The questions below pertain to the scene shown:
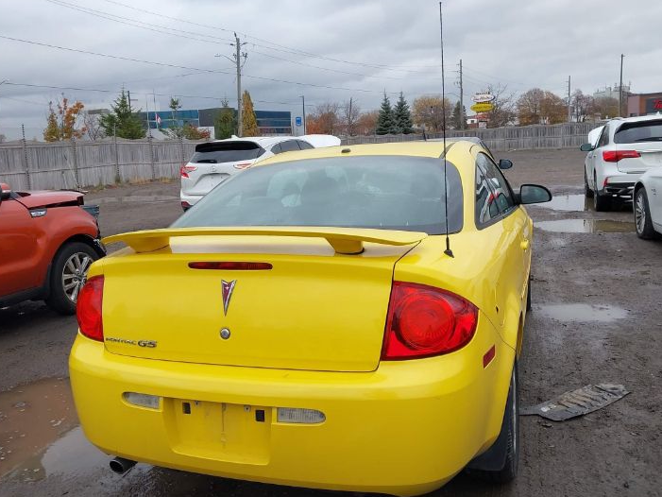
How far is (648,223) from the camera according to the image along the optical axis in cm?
843

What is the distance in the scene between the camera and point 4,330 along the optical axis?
19.0ft

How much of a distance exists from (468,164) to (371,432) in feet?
5.94

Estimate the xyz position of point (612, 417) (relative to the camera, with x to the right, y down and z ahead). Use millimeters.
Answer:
(1572, 943, 3535)

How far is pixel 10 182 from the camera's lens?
70.5ft

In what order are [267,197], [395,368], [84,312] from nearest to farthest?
[395,368] < [84,312] < [267,197]

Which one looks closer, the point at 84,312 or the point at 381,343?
the point at 381,343

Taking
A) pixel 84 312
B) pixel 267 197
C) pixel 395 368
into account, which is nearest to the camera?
pixel 395 368

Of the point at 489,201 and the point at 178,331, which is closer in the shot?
the point at 178,331

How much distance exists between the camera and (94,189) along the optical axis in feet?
79.5

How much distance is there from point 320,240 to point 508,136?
47.5 m

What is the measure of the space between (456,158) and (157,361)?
1.97 meters

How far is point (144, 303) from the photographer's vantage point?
8.12 feet

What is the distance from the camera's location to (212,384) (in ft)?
7.36

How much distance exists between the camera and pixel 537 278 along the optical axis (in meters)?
6.96

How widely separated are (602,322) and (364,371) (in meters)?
3.78

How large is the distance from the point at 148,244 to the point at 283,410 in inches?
36.4

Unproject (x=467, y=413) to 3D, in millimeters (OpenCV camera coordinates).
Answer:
(483, 582, 2215)

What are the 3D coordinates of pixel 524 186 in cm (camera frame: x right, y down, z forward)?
(142, -45, 461)

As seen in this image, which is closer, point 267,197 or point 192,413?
point 192,413

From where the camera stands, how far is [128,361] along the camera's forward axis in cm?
246

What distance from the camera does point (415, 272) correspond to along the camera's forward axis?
88.2 inches

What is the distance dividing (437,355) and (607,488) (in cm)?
129
